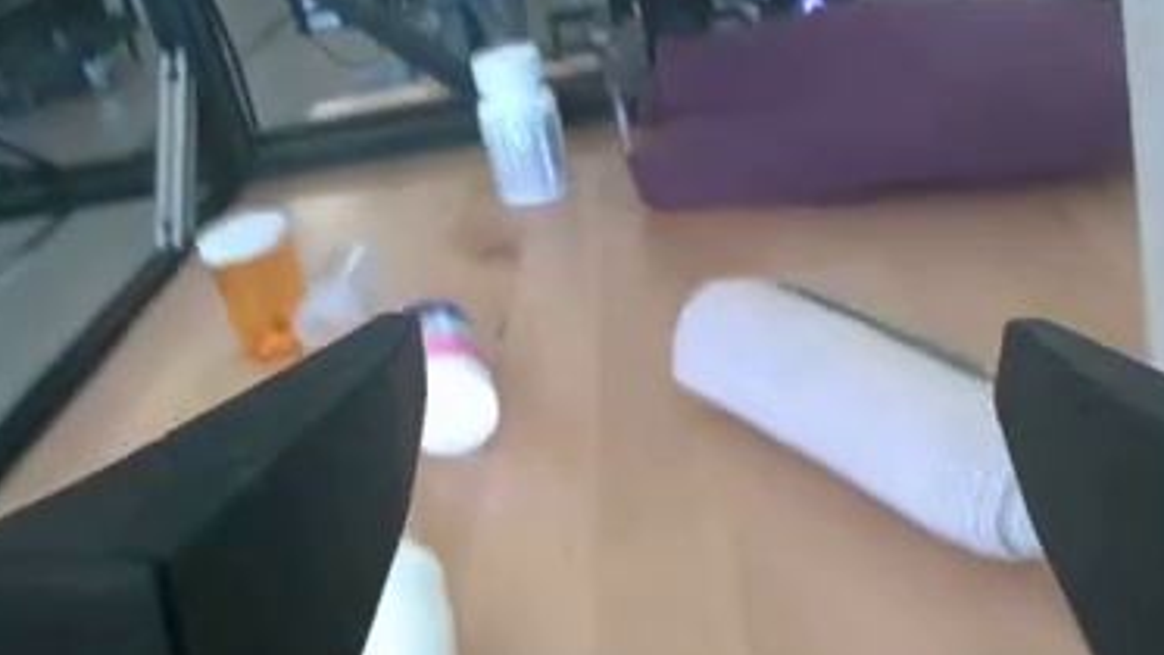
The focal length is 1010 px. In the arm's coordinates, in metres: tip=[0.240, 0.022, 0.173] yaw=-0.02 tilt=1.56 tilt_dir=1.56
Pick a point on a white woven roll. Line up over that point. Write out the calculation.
White woven roll: at (881, 410)
Where the gripper would land: below the image
Gap right in the image ≈ 0.047 m
Gap up in the image ≈ 0.188 m
Image right, in the arm's axes = (cos(yaw), sin(yaw)) = (cos(-0.02), sin(-0.02)) = (1.000, -0.020)
Image up, in the arm's axes = (-sin(yaw), cos(yaw)) = (0.020, 1.000)
Move = gap right · image right + gap up · image up = 0.047 · (1.000, -0.020) + 0.188 · (0.020, 1.000) = (0.051, 0.187) m
Target = tip + move = (0.240, 0.022) + (0.051, 0.187) = (0.291, 0.209) m
Distance to move = √(0.051² + 0.187²) = 0.194 m
Lined up already (within 0.02 m)? 0.194 ≥ 0.02, so no
